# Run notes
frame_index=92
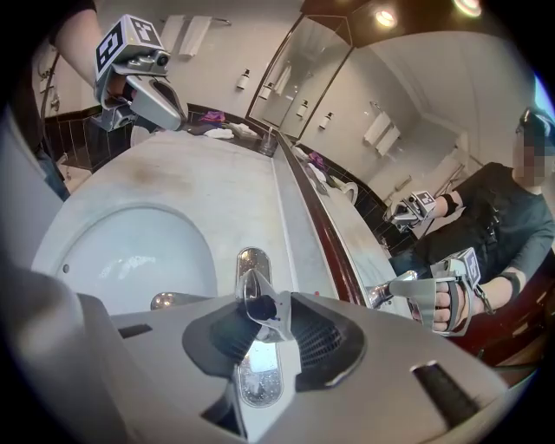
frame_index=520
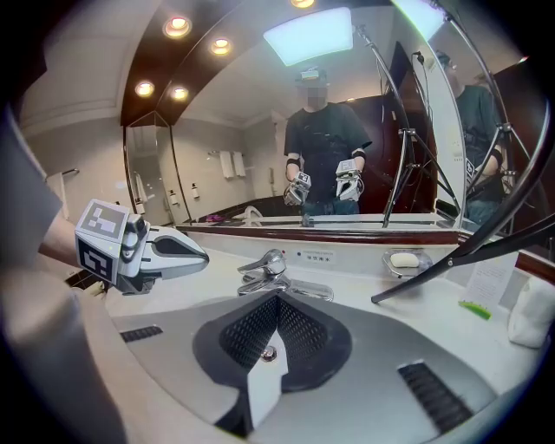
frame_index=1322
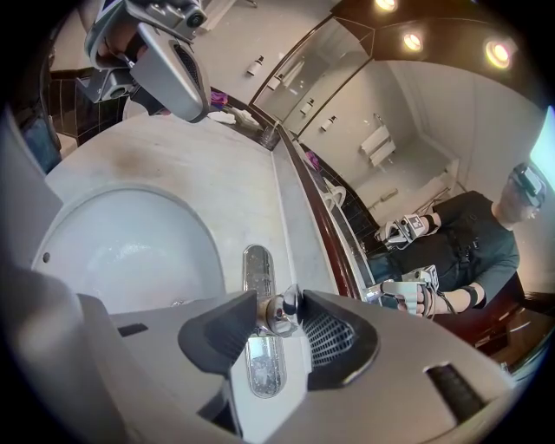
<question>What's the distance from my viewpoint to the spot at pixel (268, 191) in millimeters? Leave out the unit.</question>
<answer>436</answer>
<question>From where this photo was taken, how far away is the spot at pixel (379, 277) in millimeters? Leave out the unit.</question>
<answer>581</answer>
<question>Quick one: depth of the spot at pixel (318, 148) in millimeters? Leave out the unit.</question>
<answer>1231</answer>
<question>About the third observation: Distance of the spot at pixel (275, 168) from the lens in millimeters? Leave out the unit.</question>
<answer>578</answer>
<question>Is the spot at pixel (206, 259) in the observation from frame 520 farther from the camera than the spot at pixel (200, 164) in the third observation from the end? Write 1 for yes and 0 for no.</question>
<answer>0</answer>
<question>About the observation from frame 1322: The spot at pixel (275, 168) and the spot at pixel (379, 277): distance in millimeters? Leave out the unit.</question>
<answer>786</answer>
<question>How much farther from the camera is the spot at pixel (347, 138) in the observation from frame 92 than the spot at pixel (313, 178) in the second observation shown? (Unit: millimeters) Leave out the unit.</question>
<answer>267</answer>
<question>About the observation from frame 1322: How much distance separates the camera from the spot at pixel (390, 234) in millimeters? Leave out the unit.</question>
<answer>365</answer>
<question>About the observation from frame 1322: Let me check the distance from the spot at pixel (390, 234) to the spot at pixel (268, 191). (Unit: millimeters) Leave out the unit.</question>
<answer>446</answer>
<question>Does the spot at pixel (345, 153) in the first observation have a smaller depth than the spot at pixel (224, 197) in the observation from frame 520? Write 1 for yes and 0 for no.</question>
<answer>1</answer>
